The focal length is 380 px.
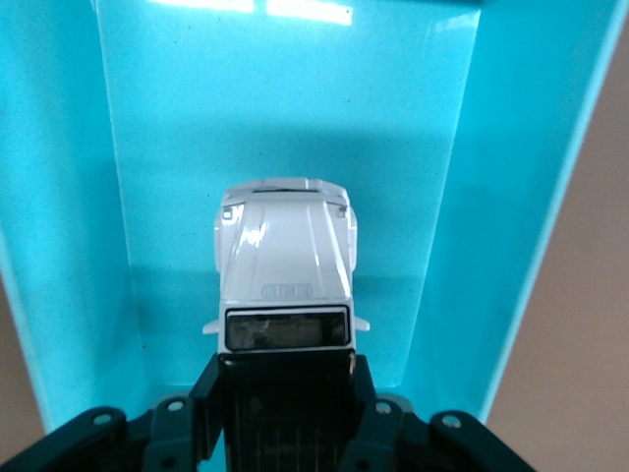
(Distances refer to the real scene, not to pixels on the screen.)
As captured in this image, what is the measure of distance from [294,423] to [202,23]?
0.212 m

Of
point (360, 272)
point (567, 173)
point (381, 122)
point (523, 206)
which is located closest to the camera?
point (567, 173)

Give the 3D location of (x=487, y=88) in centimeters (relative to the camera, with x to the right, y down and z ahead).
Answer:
(9.7, -8.4, 21.4)

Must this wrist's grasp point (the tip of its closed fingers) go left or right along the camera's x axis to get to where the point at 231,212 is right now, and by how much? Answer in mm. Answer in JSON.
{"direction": "left", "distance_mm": 19}

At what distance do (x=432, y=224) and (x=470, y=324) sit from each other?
7.8 centimetres

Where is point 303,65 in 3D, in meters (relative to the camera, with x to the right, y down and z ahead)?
(-0.008, -0.103, 0.227)

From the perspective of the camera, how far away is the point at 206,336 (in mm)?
298

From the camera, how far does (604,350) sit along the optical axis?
333 mm

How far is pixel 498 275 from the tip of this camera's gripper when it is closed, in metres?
0.120

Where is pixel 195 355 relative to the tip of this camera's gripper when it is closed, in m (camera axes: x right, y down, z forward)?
(-0.087, 0.035, 0.140)

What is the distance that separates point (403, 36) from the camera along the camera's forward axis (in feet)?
0.735

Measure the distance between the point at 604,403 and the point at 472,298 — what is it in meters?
0.258

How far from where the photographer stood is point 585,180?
10.58 inches

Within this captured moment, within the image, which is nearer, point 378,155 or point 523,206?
point 523,206

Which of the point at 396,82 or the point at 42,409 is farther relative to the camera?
the point at 396,82

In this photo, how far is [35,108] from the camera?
0.554ft

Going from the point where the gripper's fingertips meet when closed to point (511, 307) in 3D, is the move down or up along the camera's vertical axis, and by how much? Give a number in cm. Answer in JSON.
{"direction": "up", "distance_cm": 2.5}

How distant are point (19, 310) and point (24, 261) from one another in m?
0.022

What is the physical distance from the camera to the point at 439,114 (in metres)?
0.243

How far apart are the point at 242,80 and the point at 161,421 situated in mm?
190

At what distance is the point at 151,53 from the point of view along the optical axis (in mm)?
219

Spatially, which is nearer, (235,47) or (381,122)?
(235,47)

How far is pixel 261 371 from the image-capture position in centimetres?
12.1

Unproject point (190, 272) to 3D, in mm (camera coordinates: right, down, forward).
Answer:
(-92, 26, 276)

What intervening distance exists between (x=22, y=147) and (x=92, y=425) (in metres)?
0.126

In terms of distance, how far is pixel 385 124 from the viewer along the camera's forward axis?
24.3 centimetres

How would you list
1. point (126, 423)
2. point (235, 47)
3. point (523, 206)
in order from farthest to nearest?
point (235, 47) > point (523, 206) > point (126, 423)
